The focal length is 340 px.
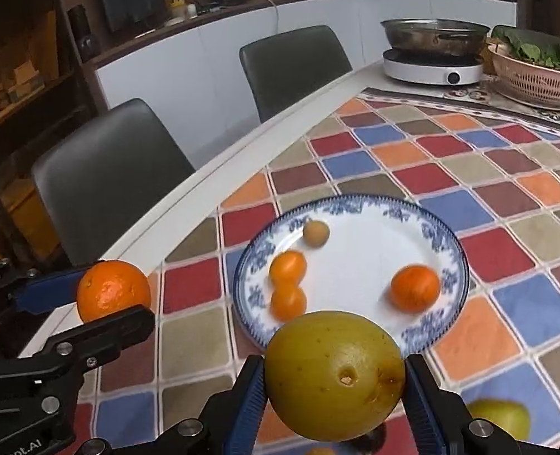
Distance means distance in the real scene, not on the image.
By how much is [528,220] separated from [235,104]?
3.683 ft

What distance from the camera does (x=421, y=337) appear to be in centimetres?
23.5

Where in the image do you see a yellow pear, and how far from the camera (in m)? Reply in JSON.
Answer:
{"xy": [335, 375], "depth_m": 0.088}

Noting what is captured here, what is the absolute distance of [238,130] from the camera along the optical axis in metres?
1.286

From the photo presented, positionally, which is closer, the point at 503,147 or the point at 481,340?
the point at 481,340

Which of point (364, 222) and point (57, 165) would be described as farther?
point (57, 165)

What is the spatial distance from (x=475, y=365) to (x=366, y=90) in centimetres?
66.4

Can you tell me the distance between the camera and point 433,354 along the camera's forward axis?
233mm

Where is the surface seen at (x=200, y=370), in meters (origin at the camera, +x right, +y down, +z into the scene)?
(-0.073, 0.121, 0.275)

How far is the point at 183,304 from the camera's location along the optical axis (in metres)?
0.341

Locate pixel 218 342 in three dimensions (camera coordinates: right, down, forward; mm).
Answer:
(-58, 102, 294)

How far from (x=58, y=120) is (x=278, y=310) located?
1.315 meters

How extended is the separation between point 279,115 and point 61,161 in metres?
0.546

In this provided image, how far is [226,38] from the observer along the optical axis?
1107 mm

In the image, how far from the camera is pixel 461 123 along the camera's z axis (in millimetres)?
528

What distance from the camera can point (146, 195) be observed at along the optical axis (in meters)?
0.840

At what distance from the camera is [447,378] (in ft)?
0.703

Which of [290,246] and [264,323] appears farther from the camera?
[290,246]
